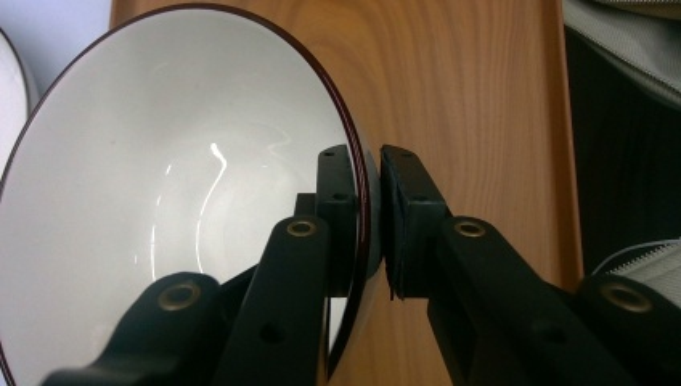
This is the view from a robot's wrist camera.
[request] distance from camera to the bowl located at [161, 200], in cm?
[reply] about 17.1 cm
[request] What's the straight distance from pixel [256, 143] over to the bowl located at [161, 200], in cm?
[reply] about 5.6 cm
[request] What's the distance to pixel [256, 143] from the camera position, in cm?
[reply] about 16.3 cm
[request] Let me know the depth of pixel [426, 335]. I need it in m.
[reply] about 0.184 m
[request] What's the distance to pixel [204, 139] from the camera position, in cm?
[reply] about 16.5 cm
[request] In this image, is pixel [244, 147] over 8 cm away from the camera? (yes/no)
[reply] yes
